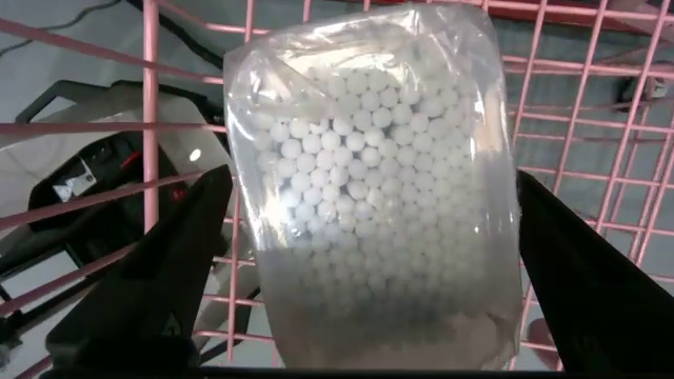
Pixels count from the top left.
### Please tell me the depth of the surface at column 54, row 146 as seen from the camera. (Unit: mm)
636

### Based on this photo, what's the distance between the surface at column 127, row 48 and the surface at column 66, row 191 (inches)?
15.7

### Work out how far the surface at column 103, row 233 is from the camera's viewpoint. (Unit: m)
0.651

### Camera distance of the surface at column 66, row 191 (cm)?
71.9

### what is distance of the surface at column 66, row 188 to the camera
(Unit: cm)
71.8

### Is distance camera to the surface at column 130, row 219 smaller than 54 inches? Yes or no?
Yes

